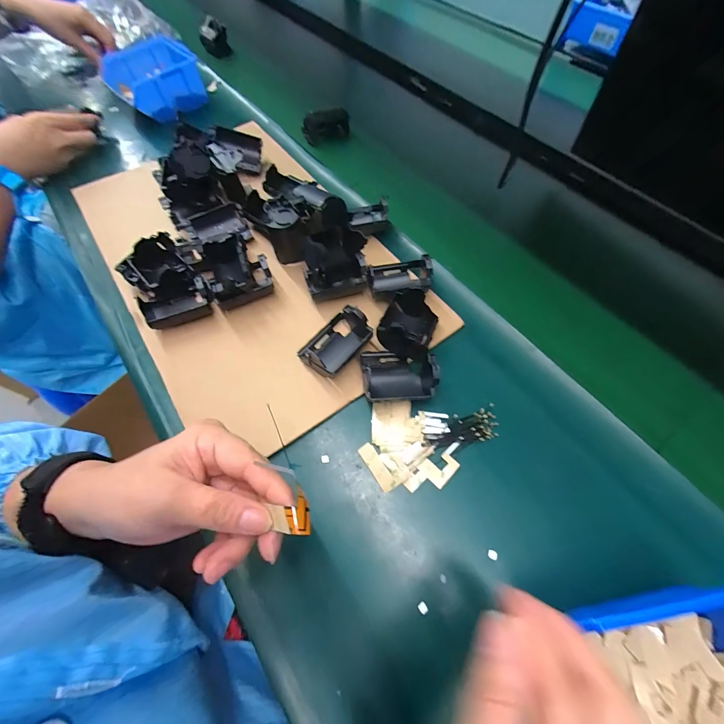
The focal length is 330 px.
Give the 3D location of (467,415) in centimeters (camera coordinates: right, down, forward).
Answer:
(10.3, 5.3, 32.3)

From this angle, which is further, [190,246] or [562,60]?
[562,60]

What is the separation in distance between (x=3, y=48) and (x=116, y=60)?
0.311 metres

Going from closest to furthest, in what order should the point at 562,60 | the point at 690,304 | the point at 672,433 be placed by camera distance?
the point at 672,433 → the point at 690,304 → the point at 562,60

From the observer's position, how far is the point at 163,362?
1.203 ft

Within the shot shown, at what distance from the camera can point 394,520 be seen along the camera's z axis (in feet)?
0.936

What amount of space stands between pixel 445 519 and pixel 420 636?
8.3 cm

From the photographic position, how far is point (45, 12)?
0.607 m

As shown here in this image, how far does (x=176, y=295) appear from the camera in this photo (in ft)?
1.222

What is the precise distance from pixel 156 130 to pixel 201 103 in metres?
0.102

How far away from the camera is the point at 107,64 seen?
62.8cm

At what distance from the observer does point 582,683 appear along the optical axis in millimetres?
135

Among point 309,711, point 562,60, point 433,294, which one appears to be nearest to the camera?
point 309,711

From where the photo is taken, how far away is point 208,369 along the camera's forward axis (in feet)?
1.184

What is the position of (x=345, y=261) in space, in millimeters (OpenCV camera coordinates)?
(-19, -121, 398)

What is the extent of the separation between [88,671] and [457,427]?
0.282m

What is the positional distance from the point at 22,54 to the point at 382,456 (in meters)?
1.094

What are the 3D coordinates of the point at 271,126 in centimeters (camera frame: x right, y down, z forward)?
(-14.7, -38.3, 53.8)

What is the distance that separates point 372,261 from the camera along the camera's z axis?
41.1 centimetres

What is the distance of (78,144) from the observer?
0.519 metres

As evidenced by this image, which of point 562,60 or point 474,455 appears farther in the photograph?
point 562,60

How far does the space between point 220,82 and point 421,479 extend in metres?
0.797
